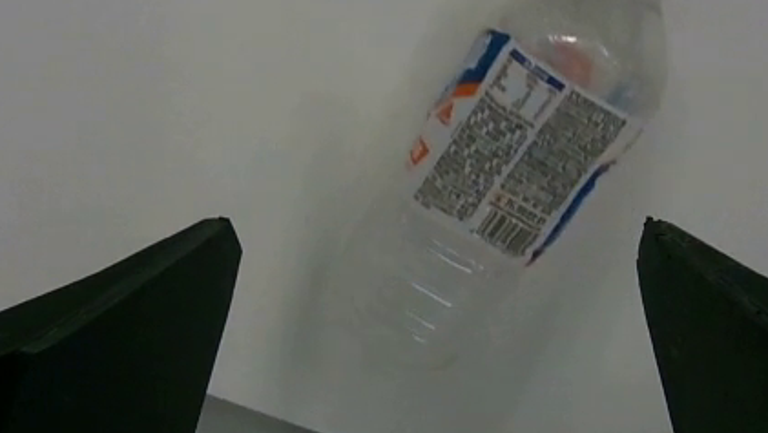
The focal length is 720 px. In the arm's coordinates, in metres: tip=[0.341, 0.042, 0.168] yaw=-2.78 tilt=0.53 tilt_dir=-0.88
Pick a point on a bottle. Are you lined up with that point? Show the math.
Bottle: pixel (555, 90)
Going straight down, the gripper lands at: (495, 99)
Error right in the picture ≈ 0.019 m
Error up in the picture ≈ 0.003 m
Picture right, in the arm's axes = (cos(yaw), sin(yaw)) = (cos(-2.78), sin(-2.78)) = (-0.935, -0.354)
Picture up, in the arm's axes = (-sin(yaw), cos(yaw)) = (0.354, -0.935)
Move = error right × picture right + error up × picture up = 0.019 × (-0.935, -0.354) + 0.003 × (0.354, -0.935) = (-0.017, -0.010) m
Goal = tip + move = (0.341, 0.042) + (-0.017, -0.010) = (0.324, 0.032) m
Distance to move = √((-0.017)² + (-0.010)²) = 0.01972 m
Lined up (within 0.02 m)? 0.01972 < 0.02, so yes
